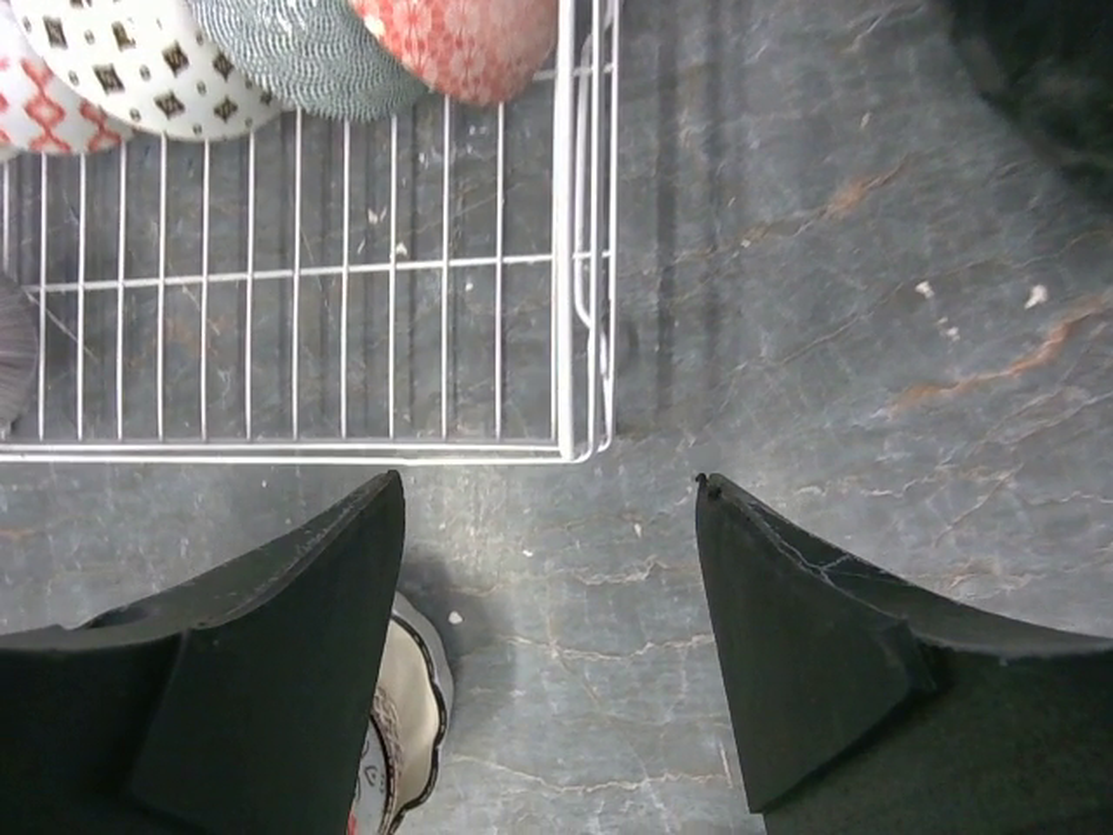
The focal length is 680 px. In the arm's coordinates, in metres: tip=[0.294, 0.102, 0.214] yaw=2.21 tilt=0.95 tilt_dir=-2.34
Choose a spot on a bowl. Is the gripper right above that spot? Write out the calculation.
Bowl: pixel (136, 56)
Going straight down, the gripper lands at: (640, 469)
Error right in the image ≈ -0.189 m
Error up in the image ≈ 0.169 m
Image right, in the arm's axes = (cos(yaw), sin(yaw)) = (cos(2.21), sin(2.21)) = (-0.597, 0.803)
Image up, in the arm's axes = (-sin(yaw), cos(yaw)) = (-0.803, -0.597)
Move = error right × image right + error up × image up = -0.189 × (-0.597, 0.803) + 0.169 × (-0.803, -0.597) = (-0.023, -0.253) m
New position = tip + move = (0.294, 0.102) + (-0.023, -0.253) = (0.271, -0.151) m
Distance to move = √((-0.023)² + (-0.253)²) = 0.254 m
Lined up (within 0.02 m)? 0.254 ≥ 0.02, so no
